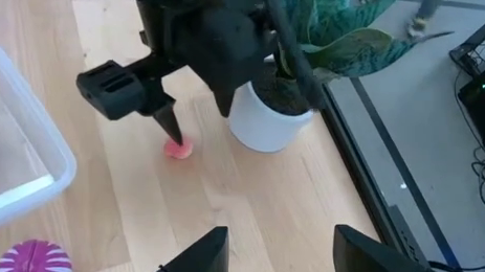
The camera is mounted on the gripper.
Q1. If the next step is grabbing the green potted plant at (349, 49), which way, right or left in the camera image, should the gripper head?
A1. right

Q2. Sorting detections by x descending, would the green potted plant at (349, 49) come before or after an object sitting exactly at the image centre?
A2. before

